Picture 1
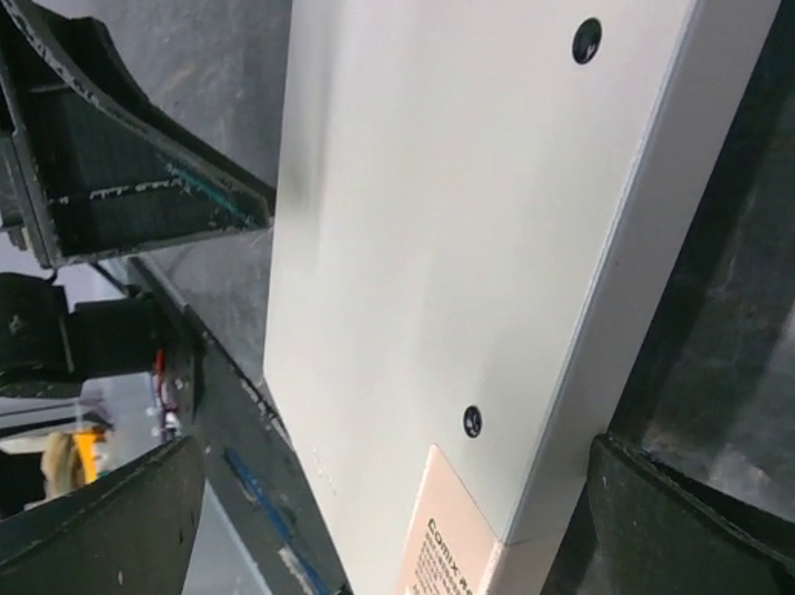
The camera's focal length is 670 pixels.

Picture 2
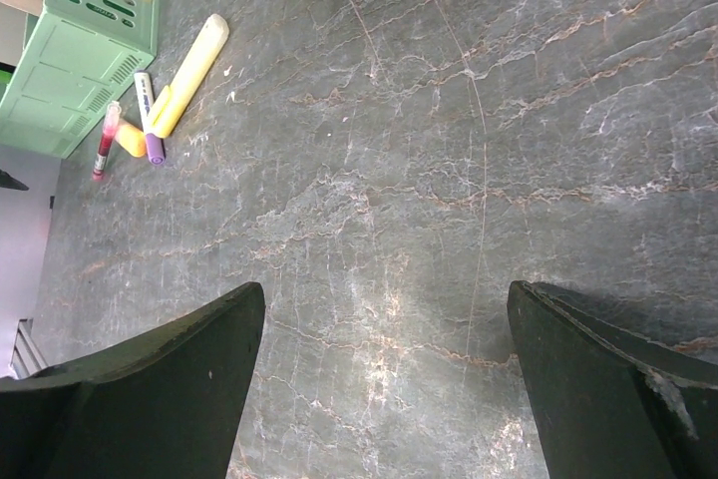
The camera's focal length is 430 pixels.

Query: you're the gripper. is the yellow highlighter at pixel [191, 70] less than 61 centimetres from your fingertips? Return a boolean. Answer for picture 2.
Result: True
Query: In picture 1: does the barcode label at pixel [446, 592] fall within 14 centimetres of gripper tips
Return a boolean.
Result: True
